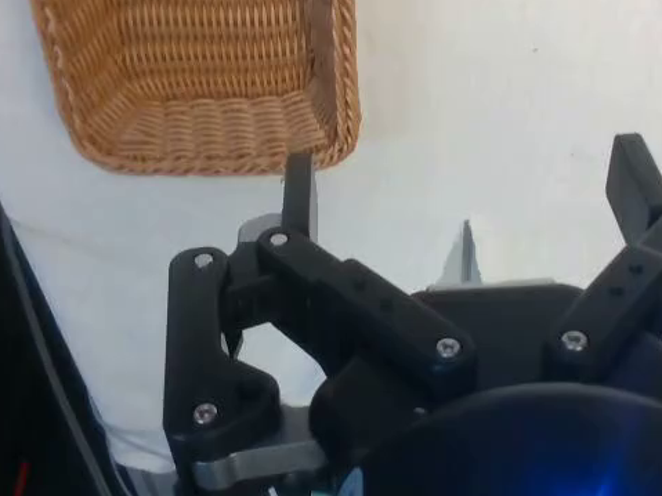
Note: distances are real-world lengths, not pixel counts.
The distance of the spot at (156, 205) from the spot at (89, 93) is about 14.3 cm.
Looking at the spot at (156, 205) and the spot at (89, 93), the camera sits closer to the spot at (89, 93).
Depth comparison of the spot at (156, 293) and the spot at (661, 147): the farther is the spot at (156, 293).
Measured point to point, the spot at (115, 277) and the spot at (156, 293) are 4.0 cm apart.
